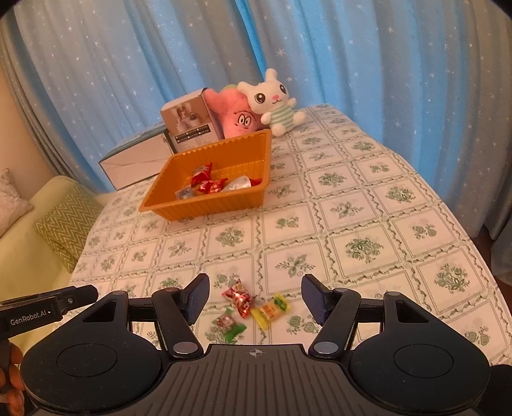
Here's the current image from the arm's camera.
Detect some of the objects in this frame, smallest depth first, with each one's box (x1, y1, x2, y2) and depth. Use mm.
1. green wrapped candy: [213, 308, 246, 344], 276 mm
2. yellow wrapped candy: [250, 293, 290, 330], 280 mm
3. red wrapped candy: [222, 279, 253, 318], 304 mm
4. red wrapped candy: [197, 178, 227, 194], 521 mm
5. red wrapped candy: [190, 162, 212, 186], 537 mm
6. orange plastic basket: [139, 130, 271, 221], 549 mm
7. white plush rabbit: [237, 68, 306, 137], 573 mm
8. pink plush toy: [203, 85, 264, 139], 628 mm
9. brown cardboard box: [160, 89, 223, 152], 633 mm
10. white box: [99, 123, 173, 190], 666 mm
11. green patterned pillow: [34, 184, 102, 273], 1021 mm

